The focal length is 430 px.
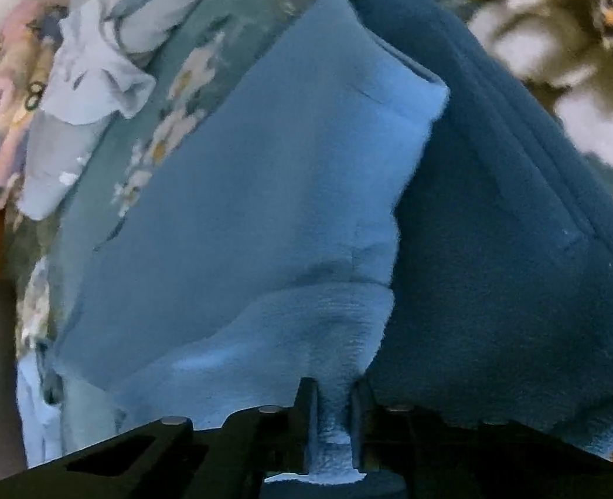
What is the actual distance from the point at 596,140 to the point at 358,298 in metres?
0.124

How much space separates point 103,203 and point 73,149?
0.126 m

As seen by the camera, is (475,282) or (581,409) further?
(475,282)

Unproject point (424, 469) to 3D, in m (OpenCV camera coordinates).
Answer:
(0.020, 0.037, 0.066)

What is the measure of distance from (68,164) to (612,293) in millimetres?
666

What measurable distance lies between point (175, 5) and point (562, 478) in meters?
0.552

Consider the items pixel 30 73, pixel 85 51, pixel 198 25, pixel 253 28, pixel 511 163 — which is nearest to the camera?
pixel 511 163

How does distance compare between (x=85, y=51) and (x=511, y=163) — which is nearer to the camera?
(x=511, y=163)

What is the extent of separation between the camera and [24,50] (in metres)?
0.930

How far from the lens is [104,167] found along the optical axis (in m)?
0.552

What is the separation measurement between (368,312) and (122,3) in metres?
0.551

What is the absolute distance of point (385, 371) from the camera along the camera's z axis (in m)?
0.173

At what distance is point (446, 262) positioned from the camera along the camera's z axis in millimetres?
162

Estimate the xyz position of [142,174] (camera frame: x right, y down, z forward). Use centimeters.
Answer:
(-18.1, -8.5, 45.8)

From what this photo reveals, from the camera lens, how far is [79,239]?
0.565 m

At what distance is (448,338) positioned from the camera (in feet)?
0.515

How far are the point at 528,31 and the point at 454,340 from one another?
0.509 ft

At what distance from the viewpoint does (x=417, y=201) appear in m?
0.174

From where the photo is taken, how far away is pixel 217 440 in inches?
3.07

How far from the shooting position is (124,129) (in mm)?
526

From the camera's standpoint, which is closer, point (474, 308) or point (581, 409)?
point (581, 409)

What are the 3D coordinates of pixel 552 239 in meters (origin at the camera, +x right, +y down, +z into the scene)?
(0.084, -0.005, 0.133)

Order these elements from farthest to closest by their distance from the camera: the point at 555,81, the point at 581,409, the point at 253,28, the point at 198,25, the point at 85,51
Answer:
1. the point at 85,51
2. the point at 198,25
3. the point at 253,28
4. the point at 555,81
5. the point at 581,409
